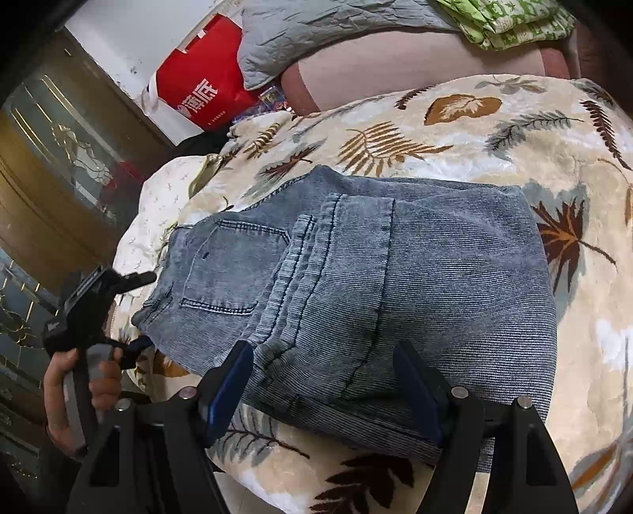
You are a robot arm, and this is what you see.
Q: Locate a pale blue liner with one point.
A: This photo doesn't show any pale blue liner.
